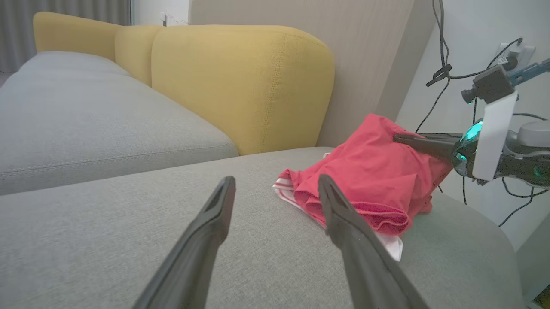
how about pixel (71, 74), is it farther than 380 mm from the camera Yes
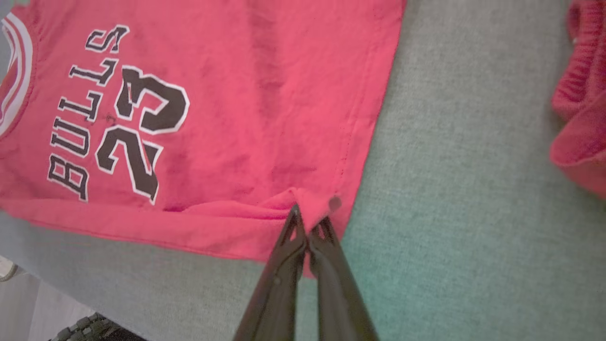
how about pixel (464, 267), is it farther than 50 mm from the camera Yes
